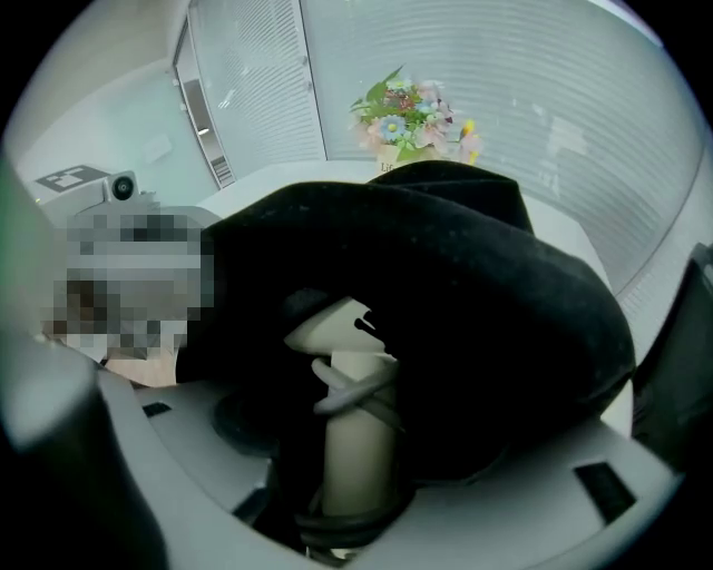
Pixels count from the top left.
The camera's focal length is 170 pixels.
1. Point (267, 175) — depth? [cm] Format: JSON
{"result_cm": 55.1}
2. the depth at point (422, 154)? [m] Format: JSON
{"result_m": 0.205}
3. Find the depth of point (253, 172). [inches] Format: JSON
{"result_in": 34.9}
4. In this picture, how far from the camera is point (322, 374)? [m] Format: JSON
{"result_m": 0.077}
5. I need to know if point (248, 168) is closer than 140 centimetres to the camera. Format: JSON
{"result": true}
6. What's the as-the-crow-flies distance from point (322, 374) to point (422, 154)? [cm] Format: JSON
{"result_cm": 28.8}
